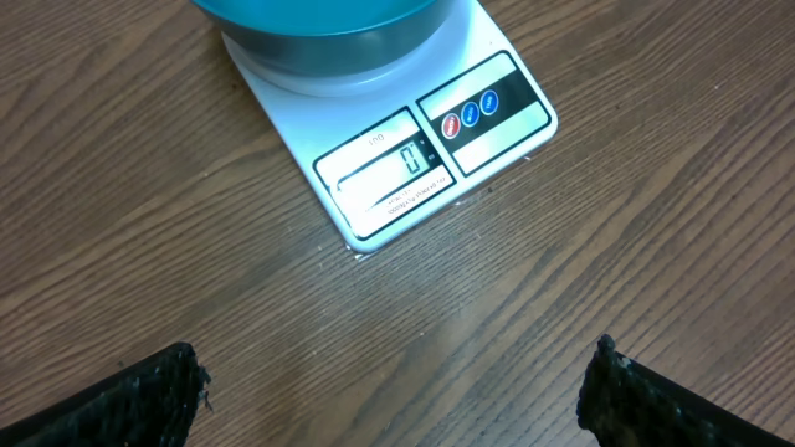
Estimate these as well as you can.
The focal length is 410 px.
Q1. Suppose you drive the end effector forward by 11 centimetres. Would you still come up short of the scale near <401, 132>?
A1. yep

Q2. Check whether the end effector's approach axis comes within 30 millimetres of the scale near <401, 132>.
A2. yep

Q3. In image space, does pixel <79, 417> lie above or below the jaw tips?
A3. below

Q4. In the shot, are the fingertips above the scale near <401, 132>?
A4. nope

